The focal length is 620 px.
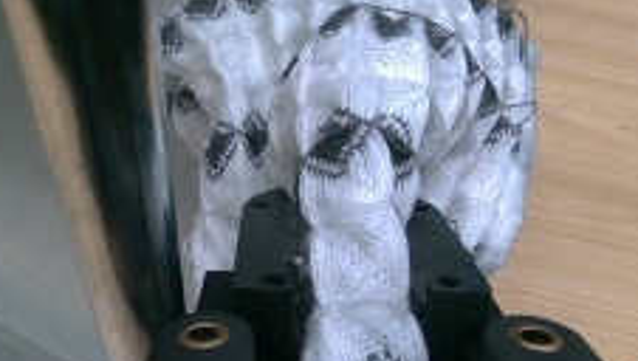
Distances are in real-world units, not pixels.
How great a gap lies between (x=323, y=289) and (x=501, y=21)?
0.075 metres

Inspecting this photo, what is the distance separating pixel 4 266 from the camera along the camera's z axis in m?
0.201

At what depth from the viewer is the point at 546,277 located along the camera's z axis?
0.736 feet

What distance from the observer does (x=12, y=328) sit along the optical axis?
0.604ft

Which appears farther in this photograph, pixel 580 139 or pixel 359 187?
pixel 580 139

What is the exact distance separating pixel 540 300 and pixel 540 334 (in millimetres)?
152

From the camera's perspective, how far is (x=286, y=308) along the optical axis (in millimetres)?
77

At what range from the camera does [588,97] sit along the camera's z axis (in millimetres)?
316

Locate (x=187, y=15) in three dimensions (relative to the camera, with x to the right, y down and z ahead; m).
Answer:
(-0.023, -0.029, 0.107)

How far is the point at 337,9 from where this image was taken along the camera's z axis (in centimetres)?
10.1

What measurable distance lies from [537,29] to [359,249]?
0.319 meters

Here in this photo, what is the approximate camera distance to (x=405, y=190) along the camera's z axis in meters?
0.093

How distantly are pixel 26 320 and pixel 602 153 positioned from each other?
246 millimetres

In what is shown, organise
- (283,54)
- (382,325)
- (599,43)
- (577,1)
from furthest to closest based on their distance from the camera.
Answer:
(577,1) > (599,43) > (283,54) > (382,325)

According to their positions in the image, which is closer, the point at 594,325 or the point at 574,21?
the point at 594,325

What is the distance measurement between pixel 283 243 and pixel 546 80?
0.895ft

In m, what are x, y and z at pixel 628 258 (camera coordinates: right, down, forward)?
(0.117, 0.030, 0.237)

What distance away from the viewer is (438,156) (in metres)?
0.113

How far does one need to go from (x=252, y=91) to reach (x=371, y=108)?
0.069 feet

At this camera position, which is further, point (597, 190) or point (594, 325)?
point (597, 190)

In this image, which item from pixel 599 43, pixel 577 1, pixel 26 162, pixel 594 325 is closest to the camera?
pixel 594 325

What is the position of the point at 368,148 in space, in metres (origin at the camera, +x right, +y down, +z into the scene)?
(0.007, -0.004, 0.088)

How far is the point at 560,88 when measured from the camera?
12.57 inches
